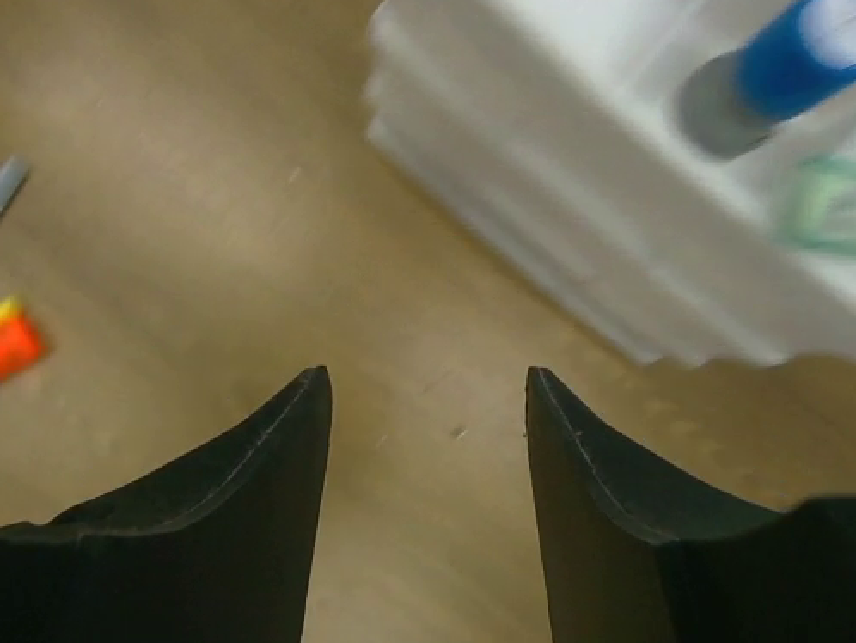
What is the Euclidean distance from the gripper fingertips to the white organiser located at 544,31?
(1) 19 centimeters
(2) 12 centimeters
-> 2
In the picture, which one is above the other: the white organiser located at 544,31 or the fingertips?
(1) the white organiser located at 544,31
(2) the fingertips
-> 1
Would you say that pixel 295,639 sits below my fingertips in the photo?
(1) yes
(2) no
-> 1
